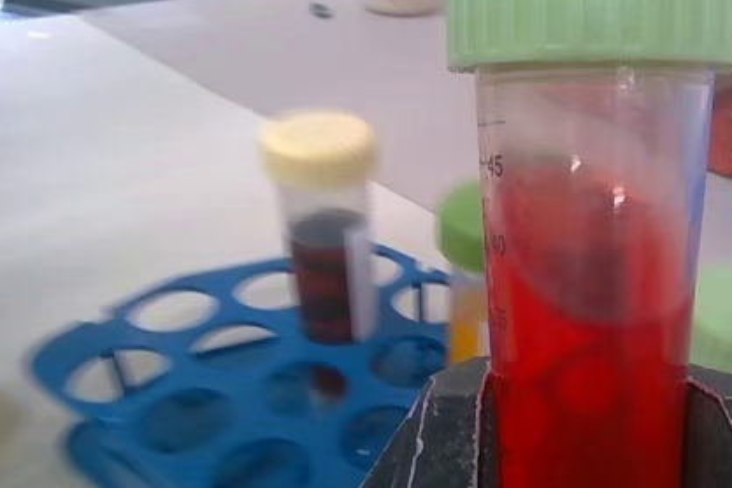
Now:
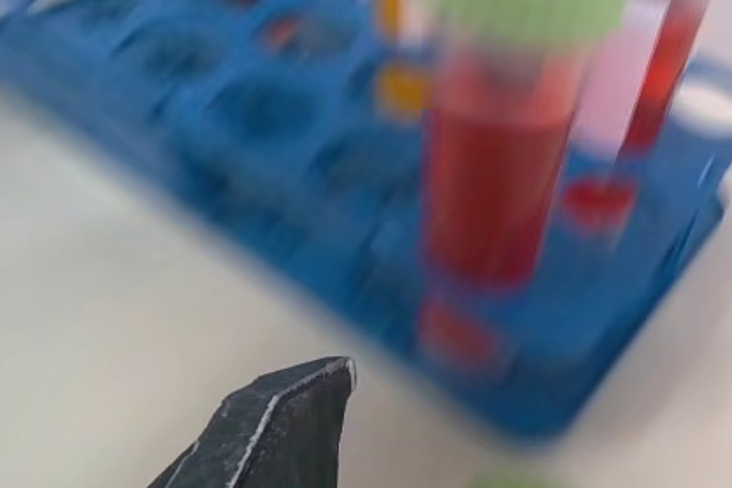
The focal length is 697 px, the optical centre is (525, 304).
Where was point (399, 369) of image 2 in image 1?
out of view
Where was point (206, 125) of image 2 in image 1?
out of view
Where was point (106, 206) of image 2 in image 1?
out of view
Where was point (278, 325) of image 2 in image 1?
out of view
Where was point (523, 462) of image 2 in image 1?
out of view
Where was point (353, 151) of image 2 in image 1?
out of view
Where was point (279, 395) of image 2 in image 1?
on the gripper
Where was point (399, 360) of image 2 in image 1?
out of view
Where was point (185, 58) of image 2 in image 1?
[272, 472]
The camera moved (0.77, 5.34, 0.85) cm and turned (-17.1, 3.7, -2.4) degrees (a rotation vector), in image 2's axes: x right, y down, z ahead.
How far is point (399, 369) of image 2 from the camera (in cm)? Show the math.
Match in image 1: out of view, so can't triangulate
Depth by eye ≈ 19.1 cm
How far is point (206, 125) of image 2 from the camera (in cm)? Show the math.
Match in image 1: out of view, so can't triangulate
Depth by eye ≈ 17.6 cm
